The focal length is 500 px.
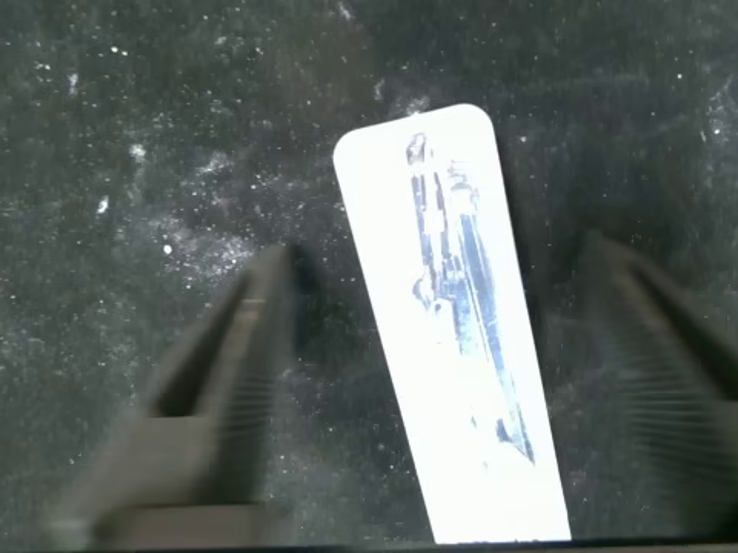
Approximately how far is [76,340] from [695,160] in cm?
16.5

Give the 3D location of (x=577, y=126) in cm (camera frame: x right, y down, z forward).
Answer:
(5.1, -3.7, 11.9)

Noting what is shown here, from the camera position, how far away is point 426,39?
115 mm

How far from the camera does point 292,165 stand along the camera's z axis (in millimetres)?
122

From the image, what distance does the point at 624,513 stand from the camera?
0.467 feet

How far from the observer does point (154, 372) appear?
0.134 meters

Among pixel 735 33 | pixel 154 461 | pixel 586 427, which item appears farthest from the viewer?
pixel 586 427

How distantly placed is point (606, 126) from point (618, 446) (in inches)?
3.50

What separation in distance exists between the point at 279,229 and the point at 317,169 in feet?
0.058

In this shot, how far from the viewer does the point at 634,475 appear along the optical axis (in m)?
0.140

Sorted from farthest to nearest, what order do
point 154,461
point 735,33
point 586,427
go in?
point 586,427
point 735,33
point 154,461

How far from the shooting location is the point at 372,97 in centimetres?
11.8

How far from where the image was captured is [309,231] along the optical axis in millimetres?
126

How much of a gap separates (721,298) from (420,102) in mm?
96

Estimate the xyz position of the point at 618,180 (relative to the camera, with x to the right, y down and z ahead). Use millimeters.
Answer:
(63, -24, 122)

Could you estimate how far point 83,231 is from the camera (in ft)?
0.414

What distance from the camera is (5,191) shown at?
0.124m

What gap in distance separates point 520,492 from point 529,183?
0.087 m

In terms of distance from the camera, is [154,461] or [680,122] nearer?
[154,461]

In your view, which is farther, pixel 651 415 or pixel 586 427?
pixel 586 427

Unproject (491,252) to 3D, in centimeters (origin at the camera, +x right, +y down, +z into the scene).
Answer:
(3.1, -0.6, 12.5)

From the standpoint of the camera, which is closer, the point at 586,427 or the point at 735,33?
the point at 735,33
